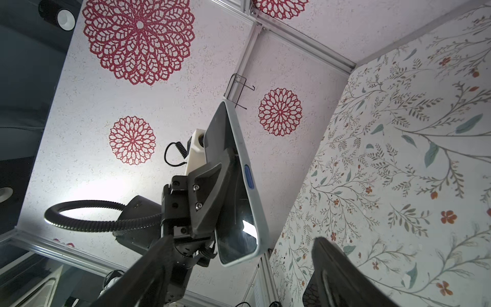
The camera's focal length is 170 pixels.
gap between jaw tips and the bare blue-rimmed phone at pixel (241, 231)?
42 millimetres
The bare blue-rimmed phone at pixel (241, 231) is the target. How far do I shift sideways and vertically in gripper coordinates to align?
left 1 millimetre, down 27 millimetres
